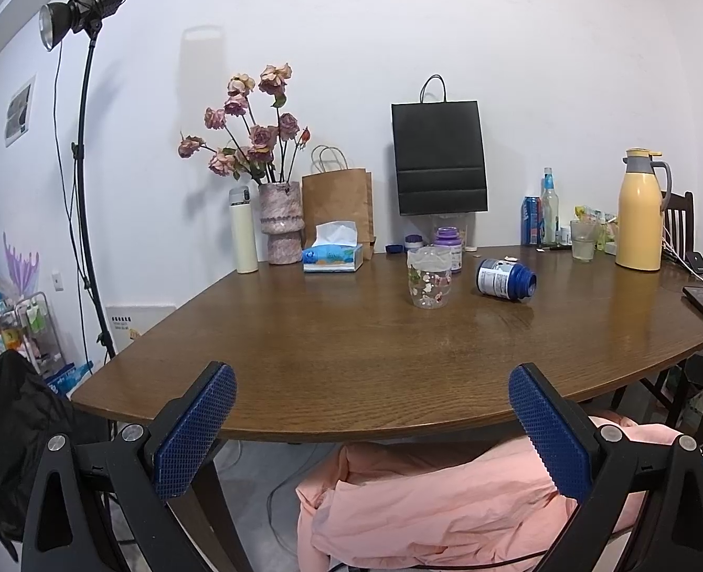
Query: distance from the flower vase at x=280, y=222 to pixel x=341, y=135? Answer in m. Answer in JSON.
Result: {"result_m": 0.329}
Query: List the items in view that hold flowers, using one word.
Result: Vase
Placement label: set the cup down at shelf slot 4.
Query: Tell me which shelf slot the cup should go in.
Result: The cup should go in shelf slot 4.
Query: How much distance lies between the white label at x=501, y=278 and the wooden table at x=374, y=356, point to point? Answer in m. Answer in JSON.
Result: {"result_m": 0.263}
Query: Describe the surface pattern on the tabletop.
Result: The tabletop has a brown wood-grain pattern.
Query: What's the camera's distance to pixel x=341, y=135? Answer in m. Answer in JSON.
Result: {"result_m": 0.915}
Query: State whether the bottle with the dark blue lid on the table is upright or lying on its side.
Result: The bottle is lying on its side.
